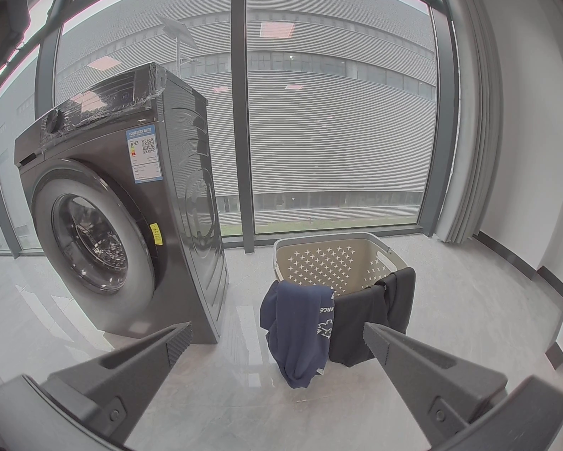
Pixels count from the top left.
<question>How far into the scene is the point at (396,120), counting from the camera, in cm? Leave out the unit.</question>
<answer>108</answer>
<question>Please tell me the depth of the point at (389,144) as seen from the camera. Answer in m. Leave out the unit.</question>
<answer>1.15</answer>
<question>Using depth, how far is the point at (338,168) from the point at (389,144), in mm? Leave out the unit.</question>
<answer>432</answer>
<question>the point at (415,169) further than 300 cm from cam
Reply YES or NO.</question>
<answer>NO.</answer>
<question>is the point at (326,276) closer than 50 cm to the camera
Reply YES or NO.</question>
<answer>NO.</answer>
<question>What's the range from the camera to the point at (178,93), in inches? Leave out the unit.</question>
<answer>14</answer>
